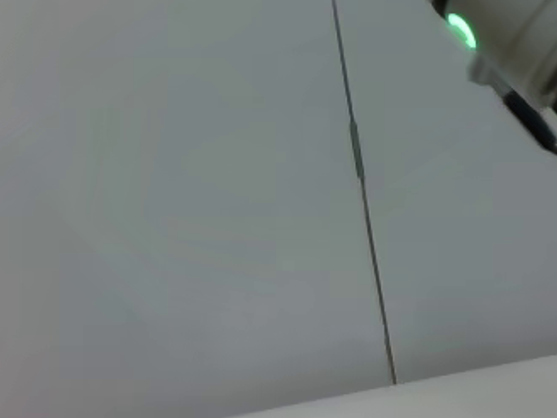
The distance between the lens and the spot at (38, 49) is 739 mm.
In this image, the depth of the spot at (236, 114) is roughly 748 mm.
The Euclidean distance from the spot at (334, 366) to the spot at (139, 266) measures 165 mm.
